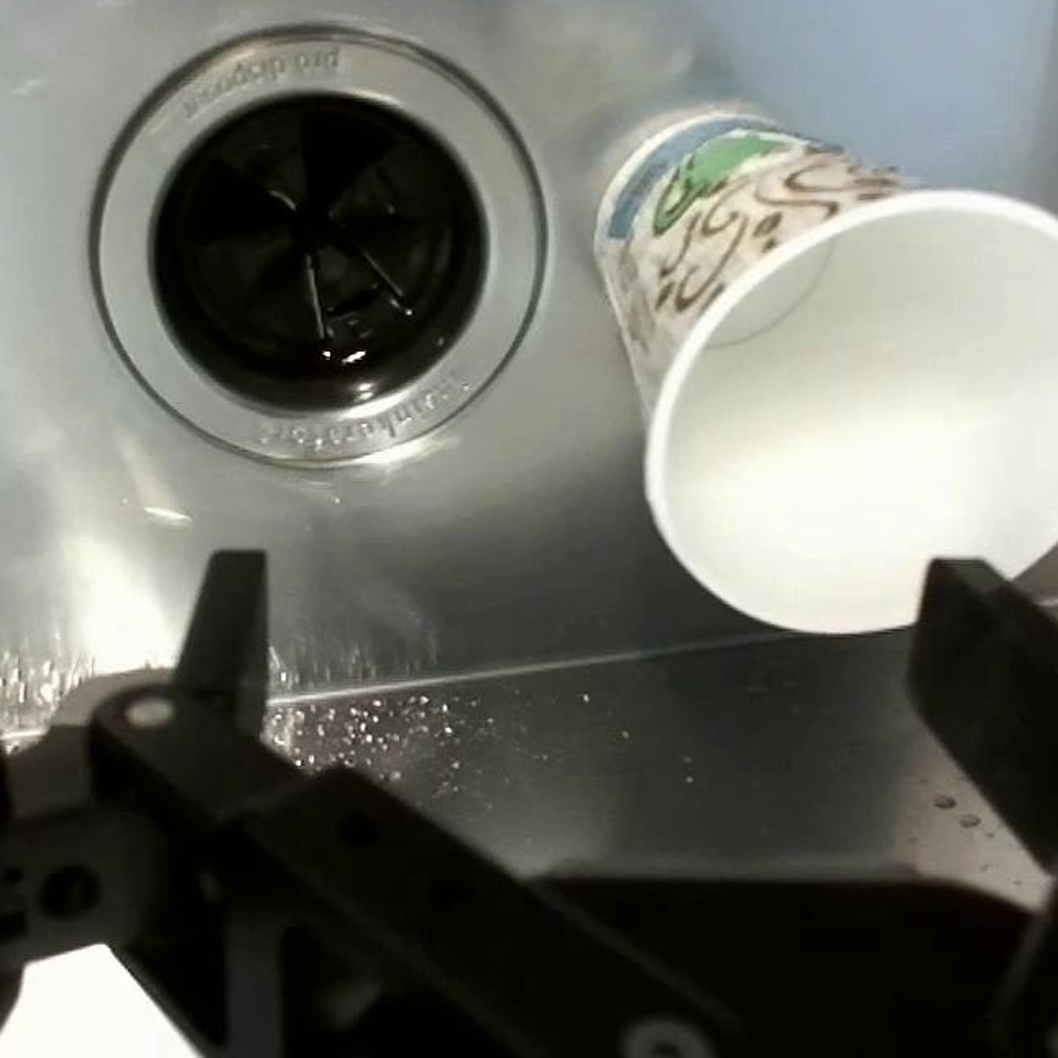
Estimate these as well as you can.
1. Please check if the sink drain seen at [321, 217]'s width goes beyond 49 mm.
Yes.
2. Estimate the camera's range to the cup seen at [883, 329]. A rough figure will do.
280 mm.
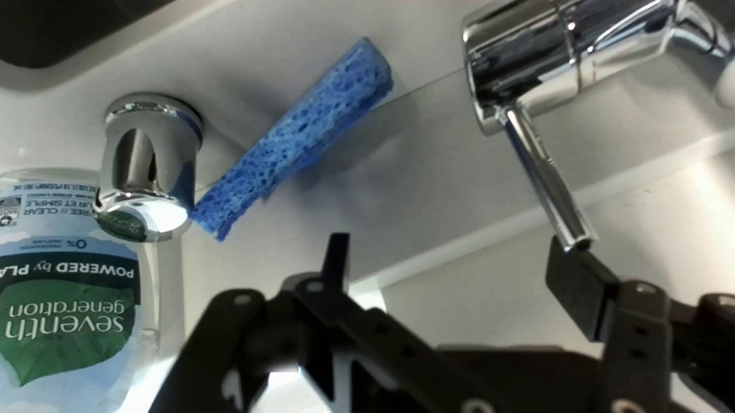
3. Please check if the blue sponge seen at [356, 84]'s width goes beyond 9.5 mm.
Yes.
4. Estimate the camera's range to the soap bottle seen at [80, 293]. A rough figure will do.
196 mm.
